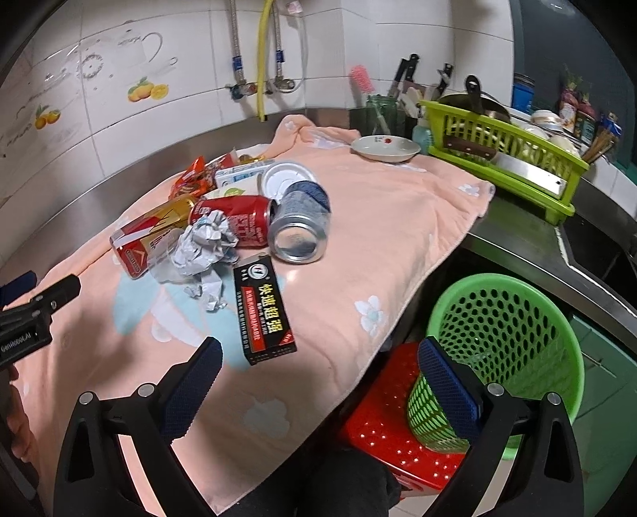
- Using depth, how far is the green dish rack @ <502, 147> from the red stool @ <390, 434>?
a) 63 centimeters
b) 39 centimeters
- a
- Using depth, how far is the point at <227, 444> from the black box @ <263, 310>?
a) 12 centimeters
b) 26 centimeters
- a
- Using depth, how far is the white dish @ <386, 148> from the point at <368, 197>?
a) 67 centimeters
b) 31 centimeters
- b
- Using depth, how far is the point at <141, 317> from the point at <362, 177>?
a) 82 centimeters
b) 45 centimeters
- b
